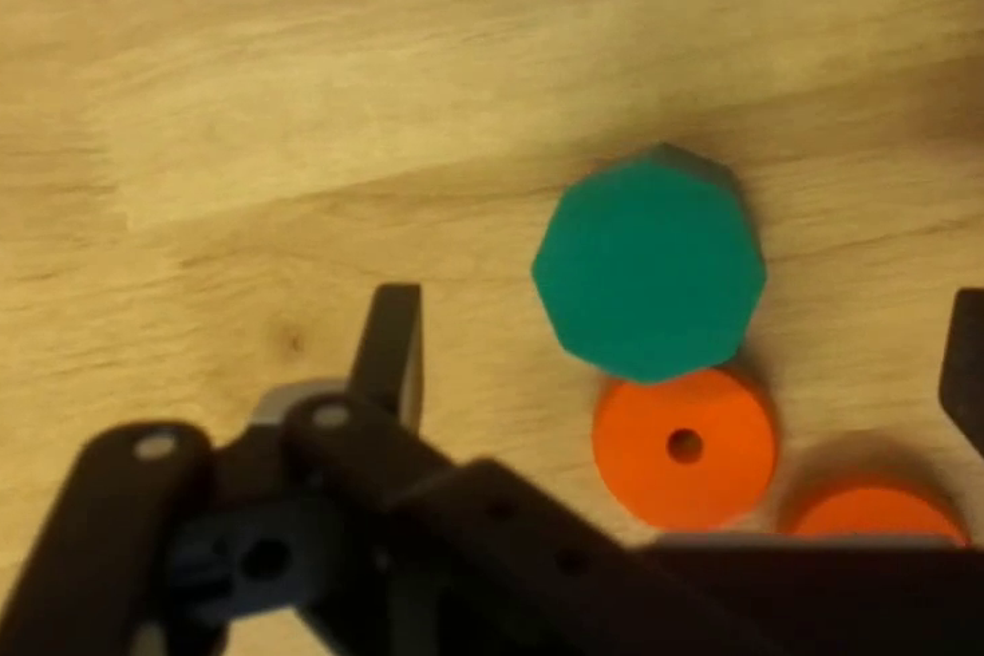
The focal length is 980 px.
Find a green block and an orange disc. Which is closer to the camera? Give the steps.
Green block: pixel (651, 272), depth ≈ 16.5 cm
Orange disc: pixel (687, 433), depth ≈ 20.1 cm
Depths: 16.5 < 20.1
Closer: green block
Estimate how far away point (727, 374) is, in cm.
19.4
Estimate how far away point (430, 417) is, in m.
0.219
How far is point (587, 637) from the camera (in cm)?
7.4
